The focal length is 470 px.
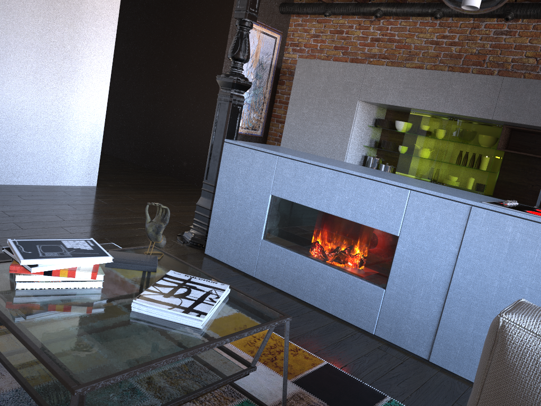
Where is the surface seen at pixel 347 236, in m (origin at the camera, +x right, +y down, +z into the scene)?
(0.44, 0.17, 2.64)

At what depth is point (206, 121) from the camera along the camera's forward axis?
6042 mm

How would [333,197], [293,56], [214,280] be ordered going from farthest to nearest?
[293,56] > [333,197] > [214,280]

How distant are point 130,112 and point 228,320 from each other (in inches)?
245

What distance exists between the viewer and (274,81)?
6641mm

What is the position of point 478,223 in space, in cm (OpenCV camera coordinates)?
(97, 8, 218)

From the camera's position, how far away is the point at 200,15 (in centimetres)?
607

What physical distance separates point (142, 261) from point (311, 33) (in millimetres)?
5362

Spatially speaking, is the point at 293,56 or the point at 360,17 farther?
the point at 293,56

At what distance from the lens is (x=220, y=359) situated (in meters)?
1.62

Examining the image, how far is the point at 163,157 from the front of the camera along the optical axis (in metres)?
6.60

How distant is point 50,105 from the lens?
14.3ft

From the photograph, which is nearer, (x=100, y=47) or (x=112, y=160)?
(x=100, y=47)

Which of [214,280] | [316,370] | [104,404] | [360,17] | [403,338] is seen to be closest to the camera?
[104,404]

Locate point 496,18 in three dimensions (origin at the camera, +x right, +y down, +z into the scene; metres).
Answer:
(2.36, -1.95, 4.89)

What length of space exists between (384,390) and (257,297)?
3.21 feet

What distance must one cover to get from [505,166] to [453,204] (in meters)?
3.05

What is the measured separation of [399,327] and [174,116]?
4.84 meters

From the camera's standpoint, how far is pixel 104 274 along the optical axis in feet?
4.88

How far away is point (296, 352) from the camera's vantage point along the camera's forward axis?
2168 mm

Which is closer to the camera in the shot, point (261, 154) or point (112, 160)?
point (261, 154)

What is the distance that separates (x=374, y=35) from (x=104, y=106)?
10.8 feet

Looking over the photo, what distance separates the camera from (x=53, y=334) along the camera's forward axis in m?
1.16
